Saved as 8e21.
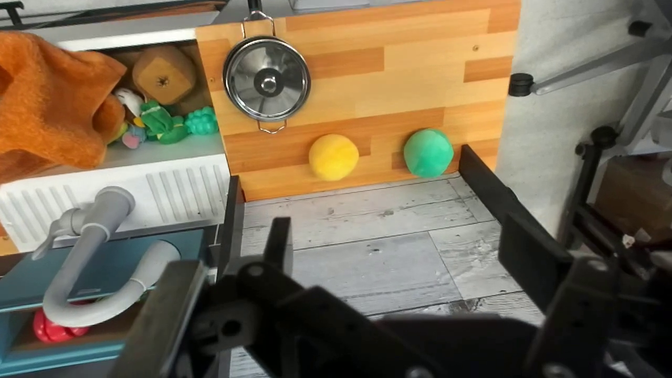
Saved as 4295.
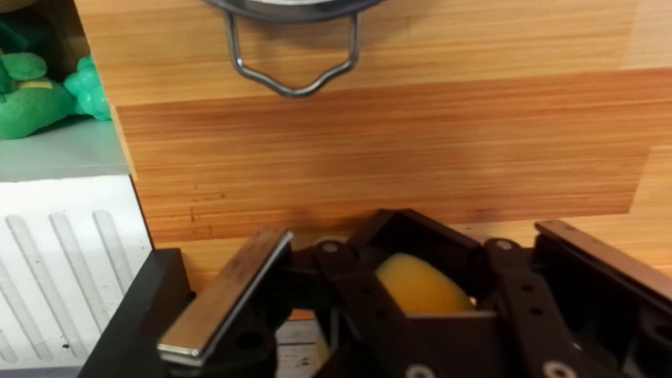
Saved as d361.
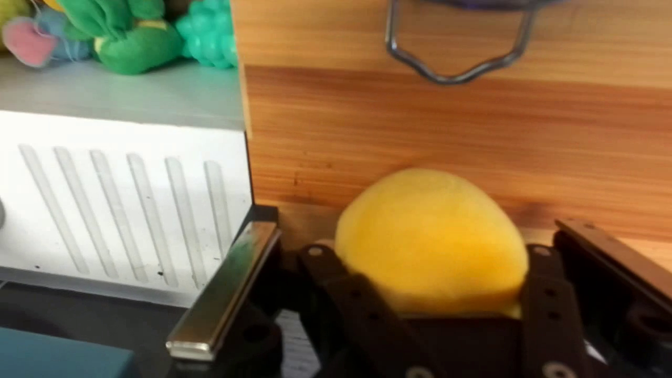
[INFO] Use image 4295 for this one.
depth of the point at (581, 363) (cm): 7
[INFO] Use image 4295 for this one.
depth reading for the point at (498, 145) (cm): 14
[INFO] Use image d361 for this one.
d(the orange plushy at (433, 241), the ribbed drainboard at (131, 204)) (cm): 15
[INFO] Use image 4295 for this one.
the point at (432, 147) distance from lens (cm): 14
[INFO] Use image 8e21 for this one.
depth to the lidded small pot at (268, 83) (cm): 46
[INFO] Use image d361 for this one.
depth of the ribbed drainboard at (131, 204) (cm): 19
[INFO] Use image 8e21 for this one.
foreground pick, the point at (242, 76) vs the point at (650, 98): point at (242, 76)
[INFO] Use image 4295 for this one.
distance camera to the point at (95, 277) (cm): 17
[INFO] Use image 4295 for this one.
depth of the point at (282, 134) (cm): 14
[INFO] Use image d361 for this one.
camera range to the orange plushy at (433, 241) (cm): 11
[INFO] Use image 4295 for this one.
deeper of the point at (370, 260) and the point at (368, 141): point at (368, 141)
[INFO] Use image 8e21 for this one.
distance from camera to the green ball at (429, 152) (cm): 50
